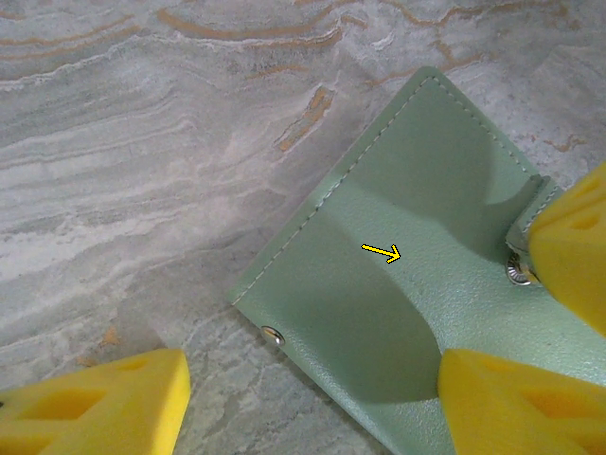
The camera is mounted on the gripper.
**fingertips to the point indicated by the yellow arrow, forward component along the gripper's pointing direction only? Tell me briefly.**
It's 1.1 centimetres.

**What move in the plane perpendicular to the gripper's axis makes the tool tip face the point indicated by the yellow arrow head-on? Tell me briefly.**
Move 2.1 centimetres to the right and 2.6 centimetres up.

